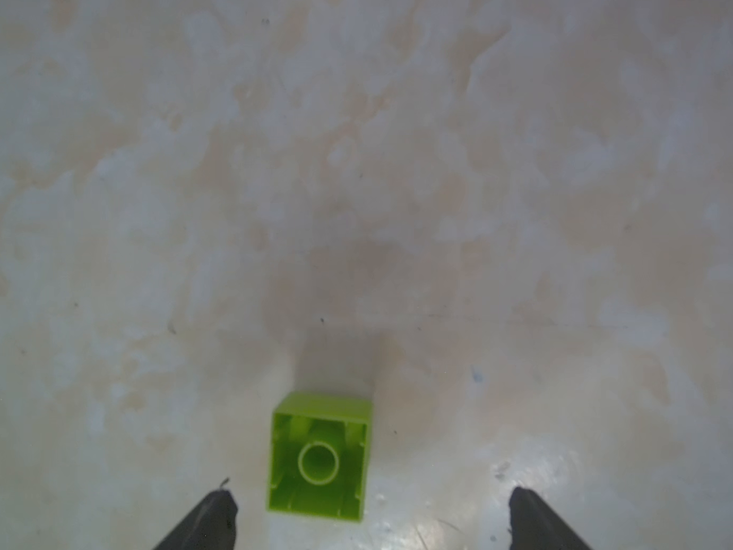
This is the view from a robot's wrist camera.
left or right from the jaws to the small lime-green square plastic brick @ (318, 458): left
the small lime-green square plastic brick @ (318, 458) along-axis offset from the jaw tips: 0.9 inches
